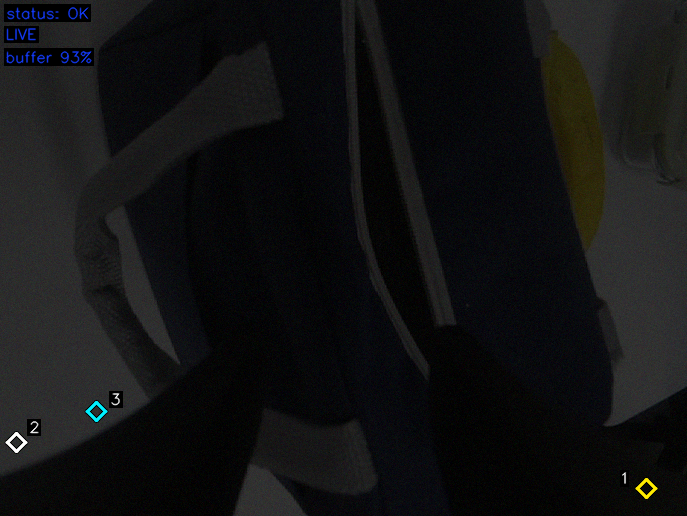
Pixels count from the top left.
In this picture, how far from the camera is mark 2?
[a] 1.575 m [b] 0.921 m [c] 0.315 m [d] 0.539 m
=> [c] 0.315 m
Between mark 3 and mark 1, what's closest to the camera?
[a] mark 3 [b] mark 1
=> [b] mark 1
